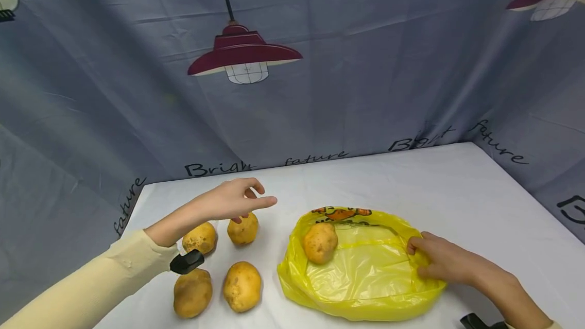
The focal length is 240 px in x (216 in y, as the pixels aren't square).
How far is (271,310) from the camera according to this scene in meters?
0.467

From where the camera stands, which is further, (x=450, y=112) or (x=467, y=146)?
(x=467, y=146)

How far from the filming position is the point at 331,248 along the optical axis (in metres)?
0.500

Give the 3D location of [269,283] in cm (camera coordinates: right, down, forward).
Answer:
(-4.6, 26.4, 50.0)

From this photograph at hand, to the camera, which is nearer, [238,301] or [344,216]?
[238,301]

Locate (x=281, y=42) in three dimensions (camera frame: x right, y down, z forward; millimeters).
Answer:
(-19, -232, 408)

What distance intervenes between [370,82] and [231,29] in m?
0.287

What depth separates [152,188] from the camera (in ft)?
2.341

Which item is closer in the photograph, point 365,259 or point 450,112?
point 365,259

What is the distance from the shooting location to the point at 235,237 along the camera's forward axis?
1.741 feet

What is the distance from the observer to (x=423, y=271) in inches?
17.59

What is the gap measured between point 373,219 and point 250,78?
1.351 ft

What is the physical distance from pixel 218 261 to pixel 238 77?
1.410 feet

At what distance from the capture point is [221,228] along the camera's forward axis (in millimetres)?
604

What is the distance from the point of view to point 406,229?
19.75 inches

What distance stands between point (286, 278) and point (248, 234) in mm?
133

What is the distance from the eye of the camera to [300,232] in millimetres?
533

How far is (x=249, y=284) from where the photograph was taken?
45.8 cm

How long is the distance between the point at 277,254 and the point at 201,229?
0.175m

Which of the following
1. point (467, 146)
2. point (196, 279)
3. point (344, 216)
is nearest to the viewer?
point (196, 279)

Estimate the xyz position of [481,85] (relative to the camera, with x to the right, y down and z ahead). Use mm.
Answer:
(457, -213, 592)

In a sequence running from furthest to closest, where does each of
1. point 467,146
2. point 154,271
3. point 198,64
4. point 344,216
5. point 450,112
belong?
1. point 467,146
2. point 450,112
3. point 344,216
4. point 198,64
5. point 154,271

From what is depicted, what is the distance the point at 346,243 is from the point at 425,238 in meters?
0.156
